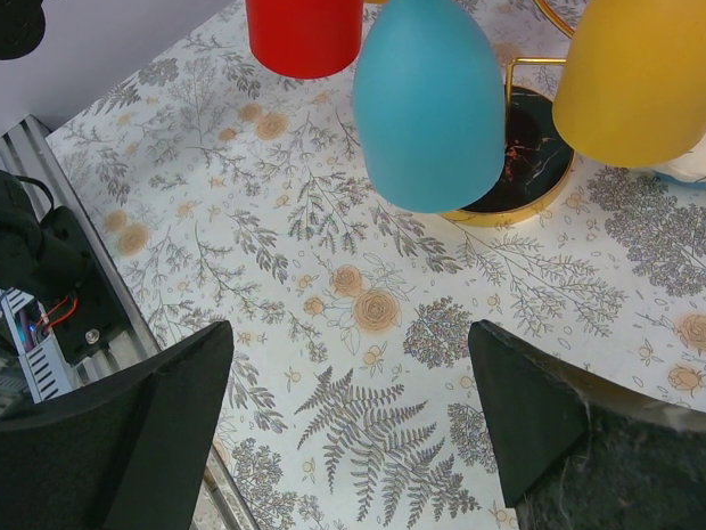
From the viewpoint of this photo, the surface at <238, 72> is 0.570 m away.
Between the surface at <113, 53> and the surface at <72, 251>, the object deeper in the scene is the surface at <113, 53>.
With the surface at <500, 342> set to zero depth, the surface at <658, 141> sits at 0.110 m.
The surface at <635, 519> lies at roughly 0.065 m from the camera.
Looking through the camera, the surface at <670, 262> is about 0.355 m away.
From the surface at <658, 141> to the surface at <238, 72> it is 0.491 m.
